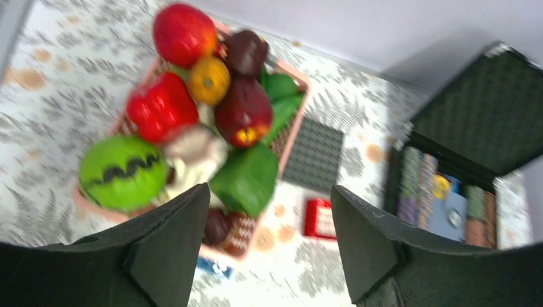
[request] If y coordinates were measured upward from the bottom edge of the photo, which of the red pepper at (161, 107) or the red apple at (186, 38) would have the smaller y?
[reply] The red pepper.
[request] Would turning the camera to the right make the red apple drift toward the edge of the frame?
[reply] Yes.
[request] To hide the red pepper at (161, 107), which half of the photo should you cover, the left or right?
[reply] Left.
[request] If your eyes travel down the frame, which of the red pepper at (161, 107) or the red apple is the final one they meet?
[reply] The red pepper.
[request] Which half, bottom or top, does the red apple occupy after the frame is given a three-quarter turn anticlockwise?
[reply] Top.
